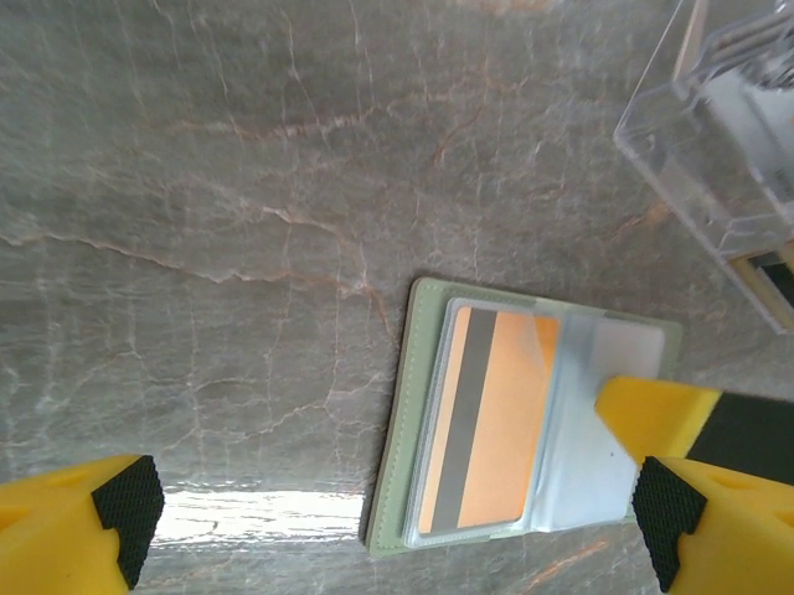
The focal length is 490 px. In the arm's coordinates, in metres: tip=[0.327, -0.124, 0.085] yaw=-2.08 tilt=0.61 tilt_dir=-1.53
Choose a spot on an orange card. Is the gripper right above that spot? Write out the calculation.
Orange card: at (496, 422)
Where the gripper would land: (282, 378)
Offset right in the picture ≈ 0.081 m
Offset up in the picture ≈ -0.029 m
Picture right, in the arm's axes = (cos(yaw), sin(yaw)) = (cos(-2.08), sin(-2.08)) = (-0.487, -0.873)
Picture up, in the arm's axes = (-sin(yaw), cos(yaw)) = (0.873, -0.487)
Move = offset right * picture right + offset up * picture up = 0.081 * (-0.487, -0.873) + (-0.029) * (0.873, -0.487) = (-0.065, -0.057) m
New position = tip + move = (0.327, -0.124) + (-0.065, -0.057) = (0.262, -0.181) m
Distance to move = sqrt((-0.065)^2 + (-0.057)^2) = 0.086 m
Lined up (within 0.02 m)? 0.086 >= 0.02, so no
